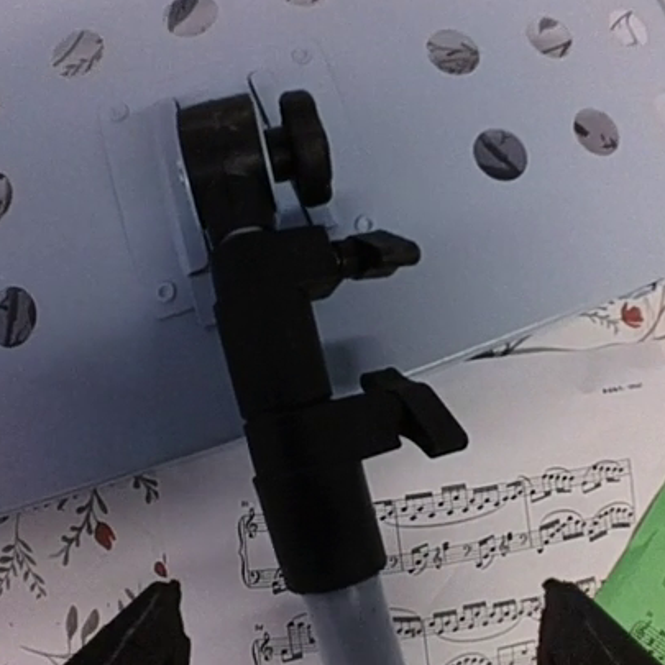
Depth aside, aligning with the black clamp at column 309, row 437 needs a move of 1.1 cm to the left and 1.8 cm up.
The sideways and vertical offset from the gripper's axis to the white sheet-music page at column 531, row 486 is 6.4 cm to the right and 5.2 cm down.
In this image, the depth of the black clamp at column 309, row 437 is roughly 11.4 cm.
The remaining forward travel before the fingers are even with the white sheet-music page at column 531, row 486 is 9.3 cm.
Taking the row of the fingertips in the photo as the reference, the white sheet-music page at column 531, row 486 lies above it.
